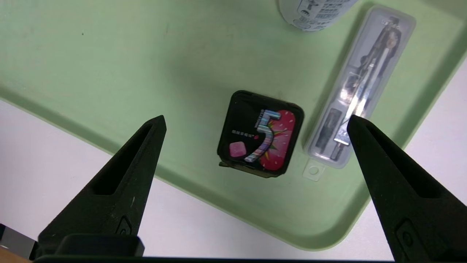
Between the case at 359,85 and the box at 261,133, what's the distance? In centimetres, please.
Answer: 10.5 cm or so.
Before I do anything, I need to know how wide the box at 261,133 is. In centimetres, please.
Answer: About 4.1 cm.
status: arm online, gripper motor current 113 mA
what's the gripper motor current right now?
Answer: the gripper motor current is 113 mA.
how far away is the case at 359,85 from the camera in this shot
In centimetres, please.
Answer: The case at 359,85 sits about 18.3 cm away.
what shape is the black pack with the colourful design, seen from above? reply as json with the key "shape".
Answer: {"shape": "square"}
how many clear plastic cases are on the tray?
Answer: just one
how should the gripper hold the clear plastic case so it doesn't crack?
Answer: gently, by its long sides
